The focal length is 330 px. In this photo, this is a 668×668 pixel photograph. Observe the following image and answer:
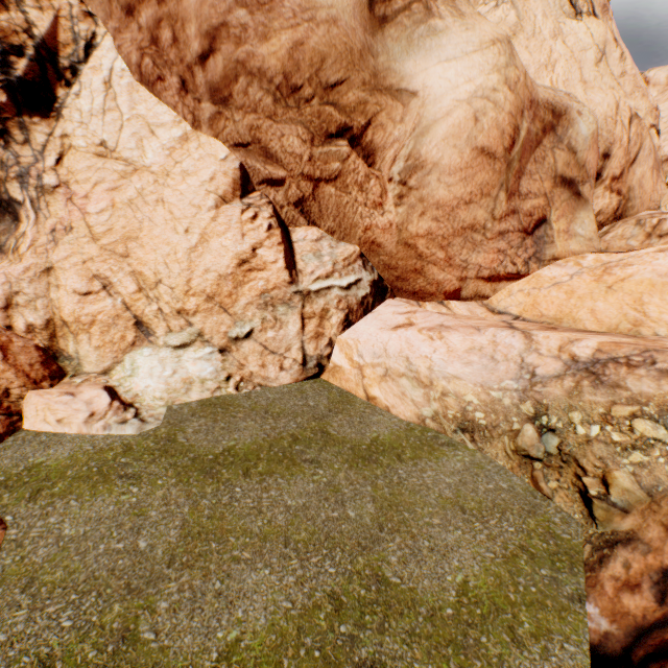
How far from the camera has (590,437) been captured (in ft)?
18.4

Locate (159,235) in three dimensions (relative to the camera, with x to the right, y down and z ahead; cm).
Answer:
(-454, -256, 867)

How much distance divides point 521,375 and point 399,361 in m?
2.62

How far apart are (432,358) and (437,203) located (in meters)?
4.52

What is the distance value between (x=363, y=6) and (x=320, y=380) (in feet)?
31.7

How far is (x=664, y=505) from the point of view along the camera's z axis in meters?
4.67

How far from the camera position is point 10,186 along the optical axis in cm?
858

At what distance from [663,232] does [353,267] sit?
9.43 metres

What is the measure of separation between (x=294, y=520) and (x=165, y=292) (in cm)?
612

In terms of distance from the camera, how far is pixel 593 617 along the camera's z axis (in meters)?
4.22

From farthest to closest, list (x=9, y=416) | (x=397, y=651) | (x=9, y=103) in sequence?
(x=9, y=103) → (x=9, y=416) → (x=397, y=651)

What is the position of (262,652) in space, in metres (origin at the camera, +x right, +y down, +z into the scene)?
(-0.78, 3.47, 3.64)

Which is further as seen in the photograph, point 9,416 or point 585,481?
point 9,416

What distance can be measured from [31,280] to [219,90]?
6802mm

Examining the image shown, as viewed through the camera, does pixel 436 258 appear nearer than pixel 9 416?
No

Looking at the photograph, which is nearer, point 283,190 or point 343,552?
point 343,552

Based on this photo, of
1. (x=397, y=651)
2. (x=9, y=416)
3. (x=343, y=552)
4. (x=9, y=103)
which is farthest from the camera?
(x=9, y=103)

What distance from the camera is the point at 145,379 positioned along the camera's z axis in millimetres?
7387

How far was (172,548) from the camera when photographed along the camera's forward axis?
14.7 feet

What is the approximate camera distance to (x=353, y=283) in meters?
9.85

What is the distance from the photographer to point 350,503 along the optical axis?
560cm

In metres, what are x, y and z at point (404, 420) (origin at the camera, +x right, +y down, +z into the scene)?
(1.69, 2.06, 8.00)

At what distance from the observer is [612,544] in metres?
4.86
